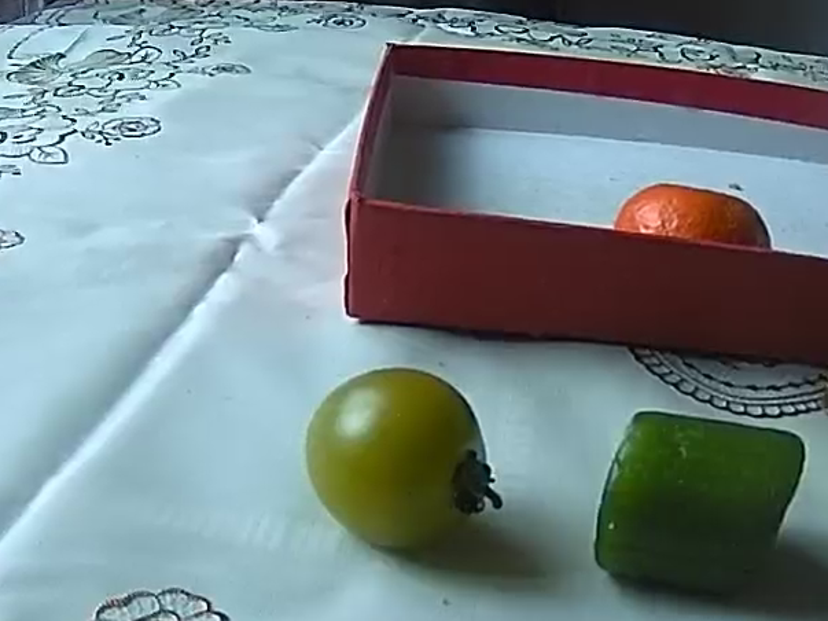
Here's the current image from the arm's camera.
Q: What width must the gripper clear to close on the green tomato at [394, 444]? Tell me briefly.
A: Measured across, the green tomato at [394, 444] comes to 3.2 cm.
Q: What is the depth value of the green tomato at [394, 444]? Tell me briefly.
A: The distance between the lens and the green tomato at [394, 444] is 18.2 cm.
